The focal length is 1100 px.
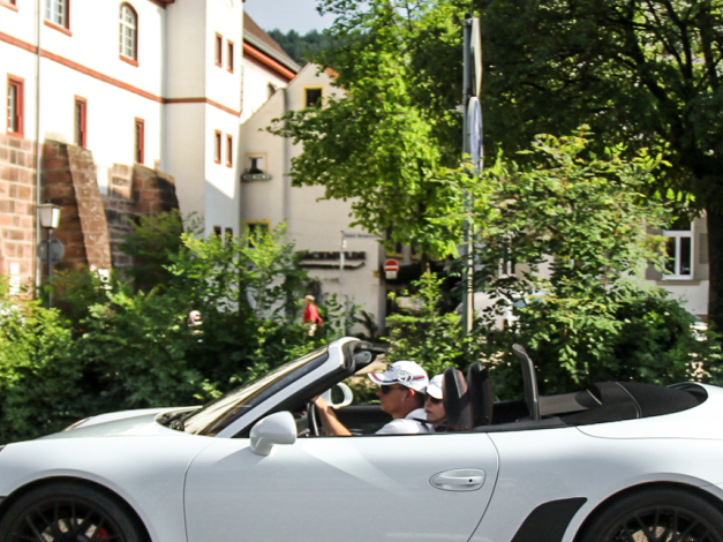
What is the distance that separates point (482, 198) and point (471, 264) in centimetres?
49

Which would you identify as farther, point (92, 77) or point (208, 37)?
point (208, 37)

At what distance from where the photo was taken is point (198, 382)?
26.5ft

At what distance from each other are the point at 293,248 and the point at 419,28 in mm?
22989

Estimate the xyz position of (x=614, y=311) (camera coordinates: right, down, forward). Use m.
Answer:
(1.80, 0.30, 8.03)

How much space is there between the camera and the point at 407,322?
28.1 ft

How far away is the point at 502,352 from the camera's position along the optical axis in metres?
8.22

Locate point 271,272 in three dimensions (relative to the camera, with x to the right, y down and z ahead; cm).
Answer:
(-71, 1, 860)

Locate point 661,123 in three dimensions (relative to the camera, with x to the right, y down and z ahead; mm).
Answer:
(5012, -2464, 18917)

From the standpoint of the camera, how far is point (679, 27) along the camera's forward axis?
65.4ft

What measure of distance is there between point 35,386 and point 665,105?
545 inches

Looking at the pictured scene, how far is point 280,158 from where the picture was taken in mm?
47015

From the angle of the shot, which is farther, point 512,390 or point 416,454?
point 512,390

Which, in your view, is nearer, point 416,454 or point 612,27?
point 416,454

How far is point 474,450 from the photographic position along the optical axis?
4.75m

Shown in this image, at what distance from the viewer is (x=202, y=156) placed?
41.5 meters

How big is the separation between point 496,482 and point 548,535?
30 cm

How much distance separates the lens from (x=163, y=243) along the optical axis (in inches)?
363

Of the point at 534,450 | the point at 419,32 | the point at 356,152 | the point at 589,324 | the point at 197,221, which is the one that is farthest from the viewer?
the point at 356,152

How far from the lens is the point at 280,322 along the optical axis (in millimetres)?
8511

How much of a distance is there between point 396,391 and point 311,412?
1.57 feet

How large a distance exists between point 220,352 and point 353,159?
23.9m

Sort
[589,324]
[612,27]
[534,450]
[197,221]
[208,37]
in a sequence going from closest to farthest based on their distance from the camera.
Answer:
1. [534,450]
2. [589,324]
3. [197,221]
4. [612,27]
5. [208,37]
